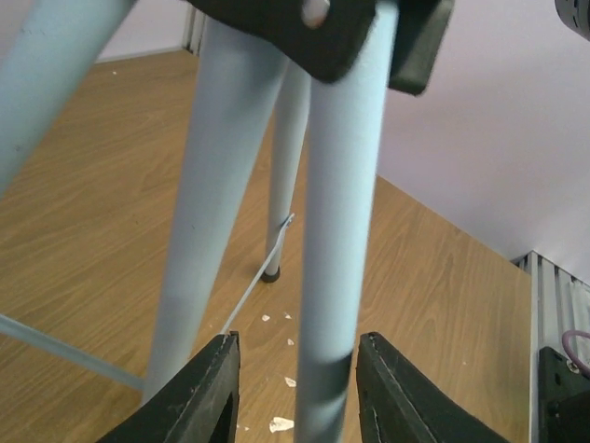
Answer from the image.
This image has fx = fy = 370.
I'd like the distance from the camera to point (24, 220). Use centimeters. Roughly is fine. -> 32 centimeters, roughly.
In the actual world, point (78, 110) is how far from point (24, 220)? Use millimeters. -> ~186 millimeters
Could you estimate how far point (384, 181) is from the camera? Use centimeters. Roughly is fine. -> Maybe 59 centimeters.
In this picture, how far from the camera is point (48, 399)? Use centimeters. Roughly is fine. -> Approximately 24 centimeters.
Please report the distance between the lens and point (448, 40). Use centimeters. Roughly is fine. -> Looks like 51 centimeters.
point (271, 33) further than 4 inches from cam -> Nope
